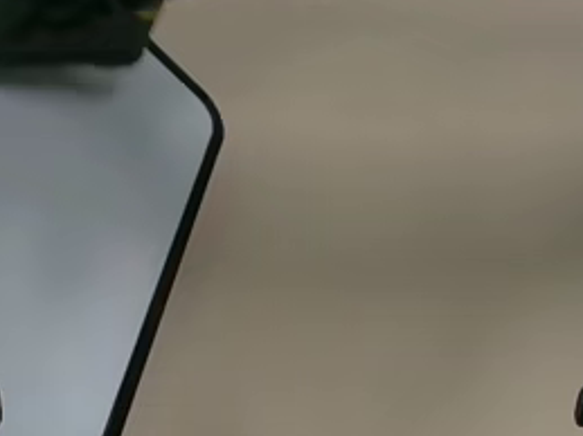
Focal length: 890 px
- the surface at (136, 106) depth (from camera): 0.261 metres
- the surface at (68, 34) camera range: 0.205 metres
- farther of the surface at (190, 129) and the surface at (124, 243): the surface at (190, 129)
